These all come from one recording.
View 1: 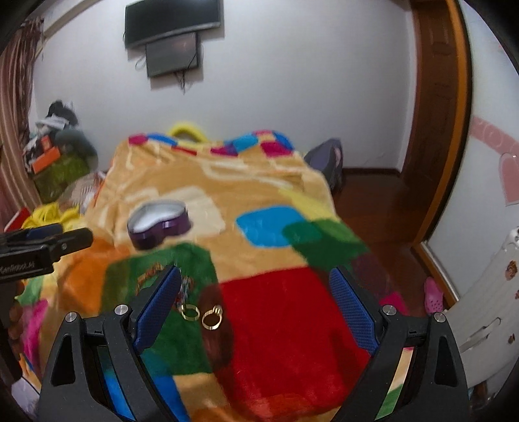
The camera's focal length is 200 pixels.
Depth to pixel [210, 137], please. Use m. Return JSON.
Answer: {"result_m": 1.47}
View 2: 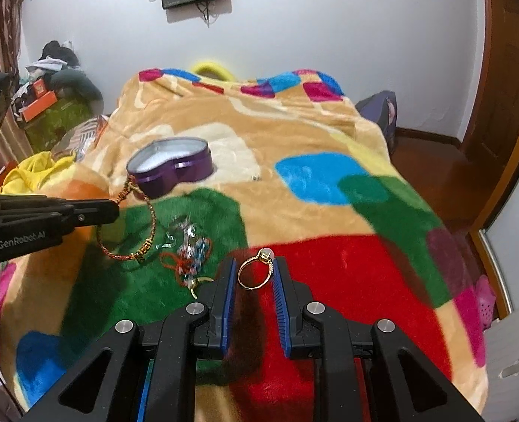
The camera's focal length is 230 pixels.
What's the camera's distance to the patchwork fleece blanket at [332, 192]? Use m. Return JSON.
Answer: {"result_m": 0.22}
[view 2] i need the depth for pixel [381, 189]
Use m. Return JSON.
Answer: {"result_m": 0.23}
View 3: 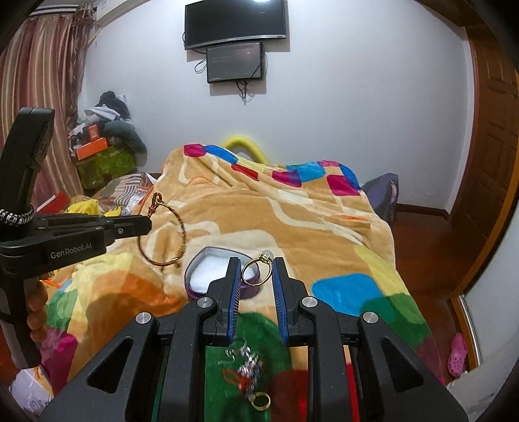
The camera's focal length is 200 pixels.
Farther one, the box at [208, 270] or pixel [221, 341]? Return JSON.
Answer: {"result": "box at [208, 270]"}
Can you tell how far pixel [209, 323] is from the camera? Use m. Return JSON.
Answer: {"result_m": 0.07}
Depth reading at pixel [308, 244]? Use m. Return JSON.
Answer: {"result_m": 0.35}
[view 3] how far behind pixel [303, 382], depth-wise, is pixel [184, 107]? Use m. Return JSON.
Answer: {"result_m": 1.23}
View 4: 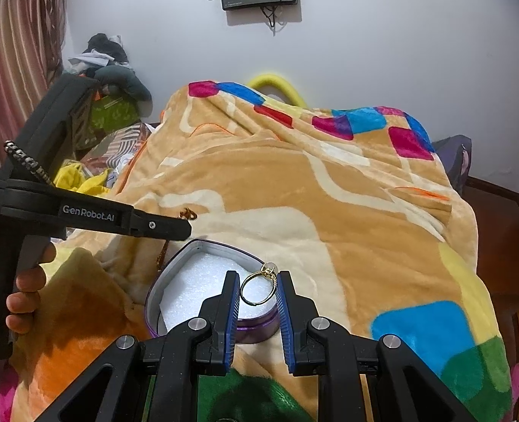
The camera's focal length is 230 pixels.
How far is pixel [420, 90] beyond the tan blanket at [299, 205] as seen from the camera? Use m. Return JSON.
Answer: {"result_m": 0.71}
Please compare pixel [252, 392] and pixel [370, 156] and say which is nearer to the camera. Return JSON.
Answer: {"result": "pixel [252, 392]"}
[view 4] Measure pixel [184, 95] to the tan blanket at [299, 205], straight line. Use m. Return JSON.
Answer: {"result_m": 0.54}
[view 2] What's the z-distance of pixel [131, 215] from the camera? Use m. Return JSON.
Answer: {"result_m": 0.21}
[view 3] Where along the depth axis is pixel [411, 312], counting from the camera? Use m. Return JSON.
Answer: {"result_m": 0.20}
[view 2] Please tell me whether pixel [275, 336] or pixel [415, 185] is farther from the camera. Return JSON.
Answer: {"result": "pixel [415, 185]"}
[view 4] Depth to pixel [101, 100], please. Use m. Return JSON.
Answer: {"result_m": 1.20}
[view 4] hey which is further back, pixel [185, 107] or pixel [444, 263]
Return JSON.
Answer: {"result": "pixel [185, 107]"}
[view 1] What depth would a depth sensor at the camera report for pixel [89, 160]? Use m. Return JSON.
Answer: {"result_m": 1.41}
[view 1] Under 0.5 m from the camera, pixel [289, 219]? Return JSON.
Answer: {"result": true}
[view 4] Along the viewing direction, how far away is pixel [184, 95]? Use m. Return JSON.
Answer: {"result_m": 0.59}
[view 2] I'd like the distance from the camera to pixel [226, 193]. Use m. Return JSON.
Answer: {"result_m": 0.23}
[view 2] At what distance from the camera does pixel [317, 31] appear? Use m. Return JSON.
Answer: {"result_m": 1.06}
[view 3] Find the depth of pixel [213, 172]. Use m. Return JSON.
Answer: {"result_m": 0.67}
